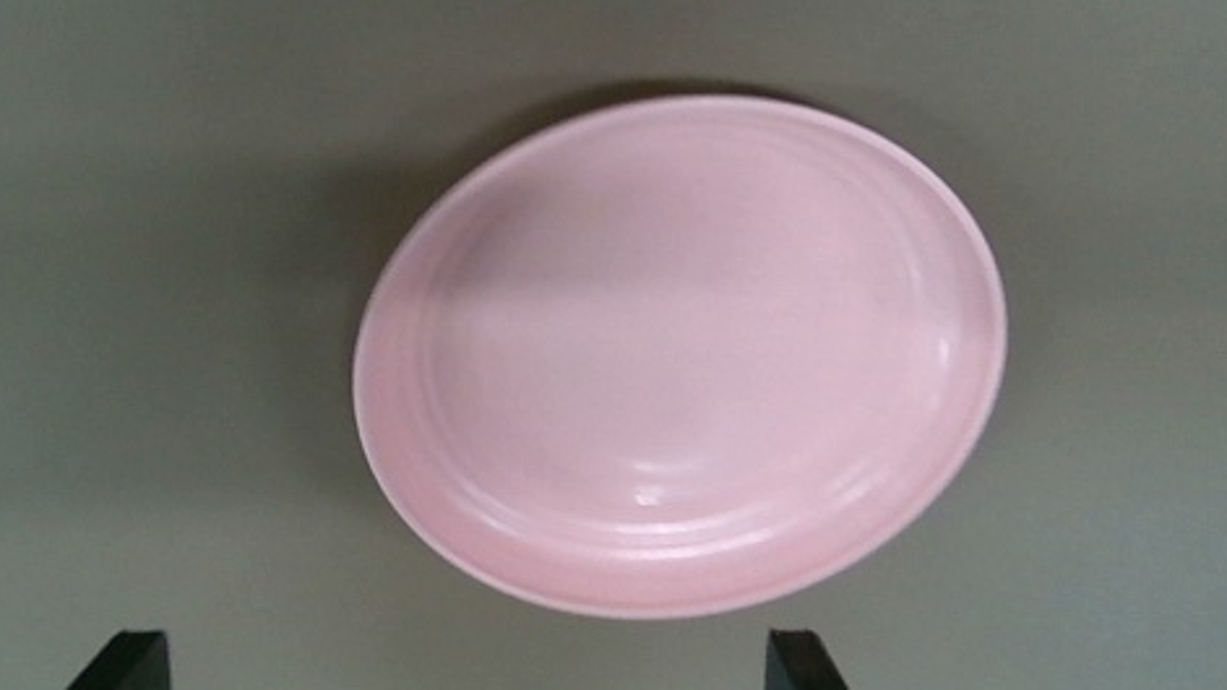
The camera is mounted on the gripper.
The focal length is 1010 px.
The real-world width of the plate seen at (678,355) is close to 0.198 m.
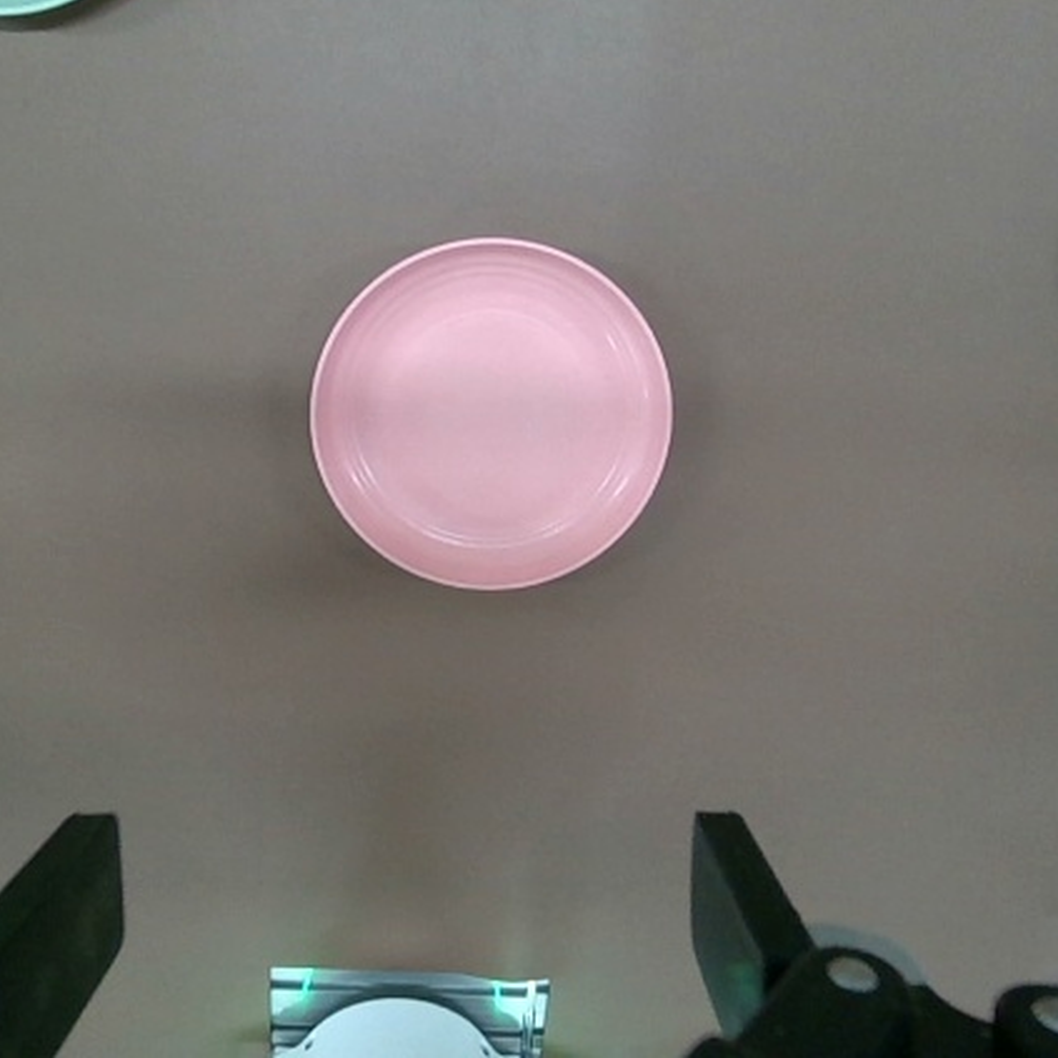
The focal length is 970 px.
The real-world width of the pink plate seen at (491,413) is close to 0.199 m.
